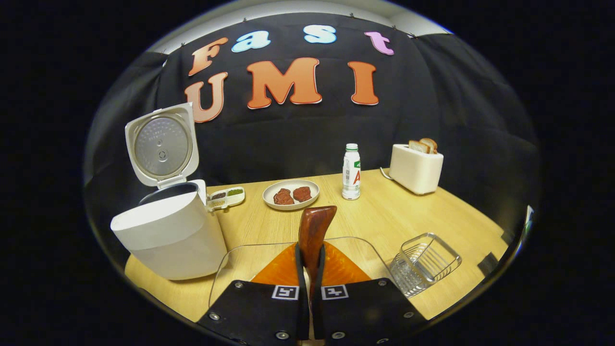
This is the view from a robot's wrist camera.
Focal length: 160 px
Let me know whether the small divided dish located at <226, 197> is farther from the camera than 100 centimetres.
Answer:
no
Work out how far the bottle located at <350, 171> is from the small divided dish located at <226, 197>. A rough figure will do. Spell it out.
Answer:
forty-nine centimetres
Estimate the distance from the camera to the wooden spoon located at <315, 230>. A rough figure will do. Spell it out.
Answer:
eleven centimetres
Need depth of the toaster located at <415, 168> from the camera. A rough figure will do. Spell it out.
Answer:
forty-three centimetres
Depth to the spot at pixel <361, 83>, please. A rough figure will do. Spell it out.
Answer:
sixty-one centimetres
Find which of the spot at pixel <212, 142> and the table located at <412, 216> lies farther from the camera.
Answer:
the spot at pixel <212, 142>
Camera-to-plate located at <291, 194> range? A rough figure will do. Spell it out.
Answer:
fifty-seven centimetres
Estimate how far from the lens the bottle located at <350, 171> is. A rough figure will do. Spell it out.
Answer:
forty-six centimetres
